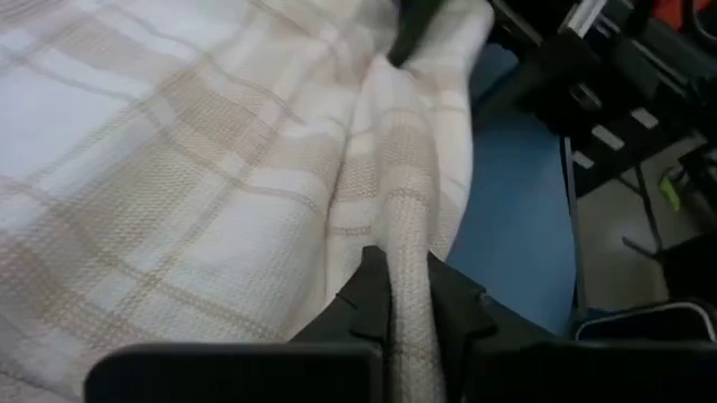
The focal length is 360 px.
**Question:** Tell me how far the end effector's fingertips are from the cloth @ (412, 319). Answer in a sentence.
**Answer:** Distance from the claw tips to the cloth @ (412, 319) is estimated at 1.3 inches.

